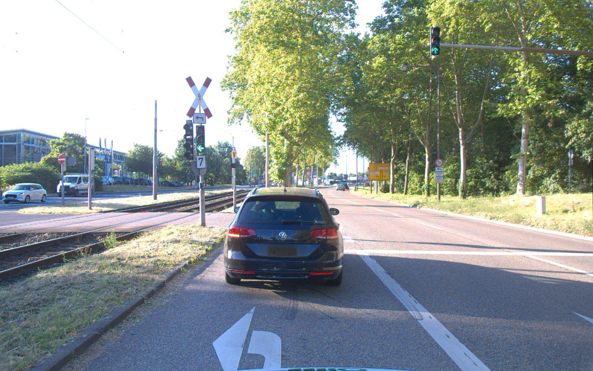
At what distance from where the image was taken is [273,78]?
1455 inches

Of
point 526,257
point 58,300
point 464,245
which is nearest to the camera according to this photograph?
point 58,300

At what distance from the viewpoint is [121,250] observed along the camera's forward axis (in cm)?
1028

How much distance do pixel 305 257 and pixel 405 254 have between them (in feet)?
16.6

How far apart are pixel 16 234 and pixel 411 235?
1204cm

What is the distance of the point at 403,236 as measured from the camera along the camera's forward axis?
15.0 meters

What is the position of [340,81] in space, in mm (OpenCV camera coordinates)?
(2805, -6876, 35759)

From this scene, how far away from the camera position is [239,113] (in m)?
63.3

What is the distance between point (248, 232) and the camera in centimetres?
675

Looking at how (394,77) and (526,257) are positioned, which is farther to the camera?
(394,77)

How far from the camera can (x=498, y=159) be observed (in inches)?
2112

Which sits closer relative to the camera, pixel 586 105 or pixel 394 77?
pixel 586 105

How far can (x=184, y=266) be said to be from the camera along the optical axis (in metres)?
8.64

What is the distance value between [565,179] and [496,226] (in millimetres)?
24604

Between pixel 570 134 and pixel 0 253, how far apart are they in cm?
2845

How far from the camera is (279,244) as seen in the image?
664 centimetres

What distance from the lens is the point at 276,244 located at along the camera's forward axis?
6666 mm

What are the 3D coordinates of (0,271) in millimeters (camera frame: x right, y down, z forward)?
(-5551, 1570, 9203)

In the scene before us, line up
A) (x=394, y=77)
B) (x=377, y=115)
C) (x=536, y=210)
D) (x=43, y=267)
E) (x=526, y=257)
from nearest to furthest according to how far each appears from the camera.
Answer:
(x=43, y=267) → (x=526, y=257) → (x=536, y=210) → (x=394, y=77) → (x=377, y=115)

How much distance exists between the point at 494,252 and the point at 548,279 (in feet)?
10.9

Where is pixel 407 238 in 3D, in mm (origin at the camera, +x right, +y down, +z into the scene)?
(3104, 1553, 14578)

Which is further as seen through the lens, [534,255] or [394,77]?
[394,77]

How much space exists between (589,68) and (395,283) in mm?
29223
